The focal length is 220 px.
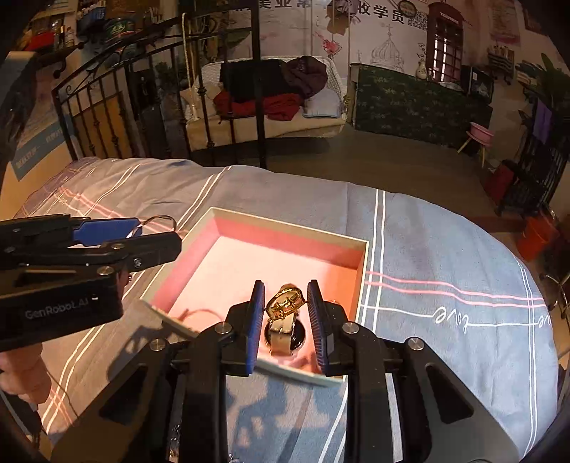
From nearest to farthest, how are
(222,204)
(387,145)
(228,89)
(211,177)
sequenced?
(222,204), (211,177), (228,89), (387,145)

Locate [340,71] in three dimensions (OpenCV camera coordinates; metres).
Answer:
(0.630, -1.792, 1.955)

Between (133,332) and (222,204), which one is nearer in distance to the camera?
(133,332)

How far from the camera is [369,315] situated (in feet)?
0.701

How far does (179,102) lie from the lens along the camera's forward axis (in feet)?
2.446

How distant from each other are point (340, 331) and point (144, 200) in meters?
0.464

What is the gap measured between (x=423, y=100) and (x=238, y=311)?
2.616 metres

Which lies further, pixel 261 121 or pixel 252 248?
pixel 261 121

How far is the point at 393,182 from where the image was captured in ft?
4.464

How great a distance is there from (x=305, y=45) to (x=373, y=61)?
31.29 inches

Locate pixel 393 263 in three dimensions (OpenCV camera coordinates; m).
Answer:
(0.143, 0.043, 0.259)

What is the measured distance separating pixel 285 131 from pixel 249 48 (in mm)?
1552

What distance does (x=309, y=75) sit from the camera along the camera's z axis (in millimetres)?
1311

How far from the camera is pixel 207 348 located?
66 mm

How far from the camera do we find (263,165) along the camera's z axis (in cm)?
95.5

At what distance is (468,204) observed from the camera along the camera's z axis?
46.63 inches

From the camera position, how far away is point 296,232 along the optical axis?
252 millimetres

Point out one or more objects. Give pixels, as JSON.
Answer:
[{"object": "gold watch", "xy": [285, 306]}]
